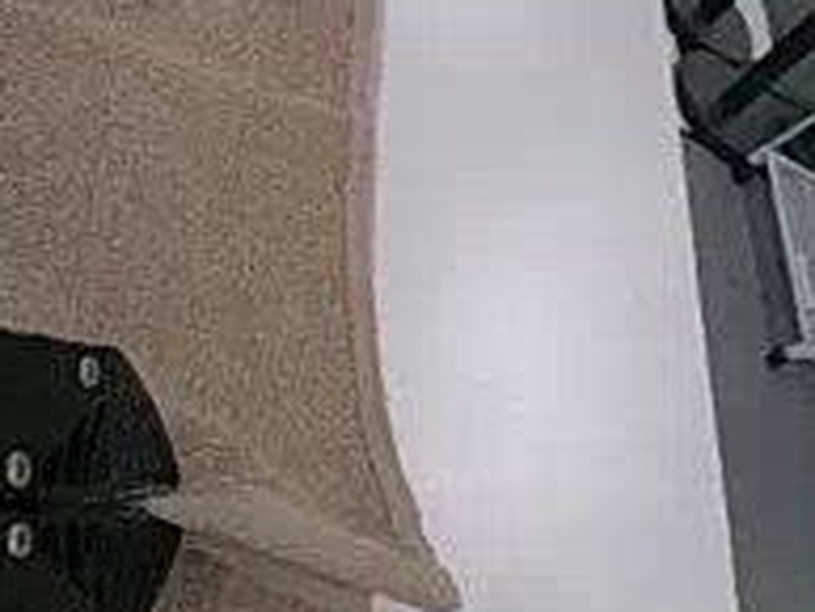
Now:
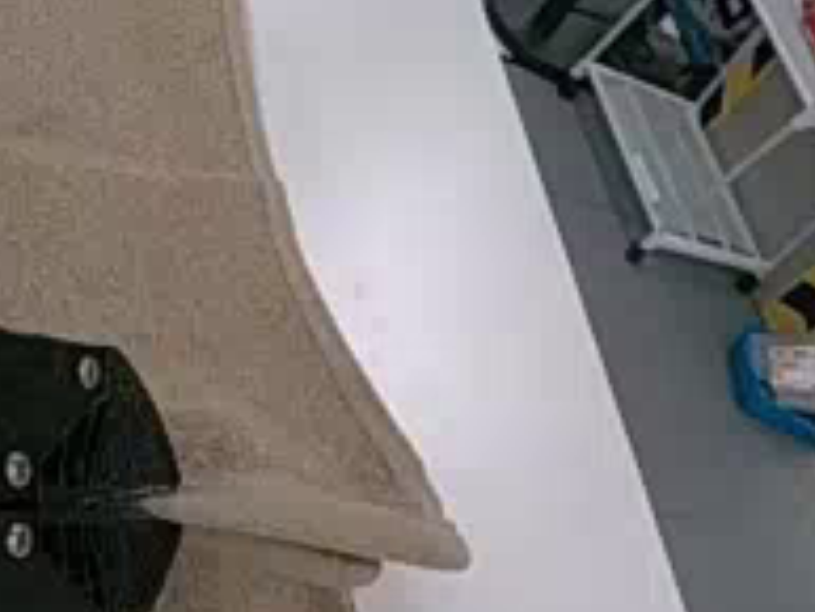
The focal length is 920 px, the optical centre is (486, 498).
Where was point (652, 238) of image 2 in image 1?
[799, 347]
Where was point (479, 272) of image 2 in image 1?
[618, 535]
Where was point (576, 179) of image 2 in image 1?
[732, 268]
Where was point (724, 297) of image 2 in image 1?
out of view
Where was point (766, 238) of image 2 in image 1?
out of view
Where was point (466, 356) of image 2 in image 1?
out of view
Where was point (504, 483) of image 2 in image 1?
out of view
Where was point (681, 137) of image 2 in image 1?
out of view
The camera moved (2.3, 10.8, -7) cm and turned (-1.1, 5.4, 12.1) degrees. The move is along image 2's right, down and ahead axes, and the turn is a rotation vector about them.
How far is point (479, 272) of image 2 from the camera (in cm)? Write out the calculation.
Same point in image 1: (618, 535)
Lens distortion: small
With the camera's turn undone = (618, 535) rotated by (1.1, -5.4, -12.1) degrees = (534, 498)
Parallax in y = 498 − 272 = 226 px
Pixels from centre = 498 − 498 = 0 px
Depth = (focal length × move down − pixels from centre × move ahead) / parallax = (920 × 10.8 − 0 × (-7)) / 226 = (9936 − 0) / 226 = 9936 / 226 = 44.0 cm
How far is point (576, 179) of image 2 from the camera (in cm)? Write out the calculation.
Same point in image 1: (732, 268)
Lens distortion: small
With the camera's turn undone = (732, 268) rotated by (1.1, -5.4, -12.1) degrees = (588, 217)
Parallax in y = 217 − 179 = 38 px
Pixels from centre = 217 − 498 = -281 px
Depth = (focal length × move down − pixels from centre × move ahead) / parallax = (920 × 10.8 − (-281) × (-7)) / 38 = (9936 − 1967) / 38 = 7969 / 38 = 209.7 cm
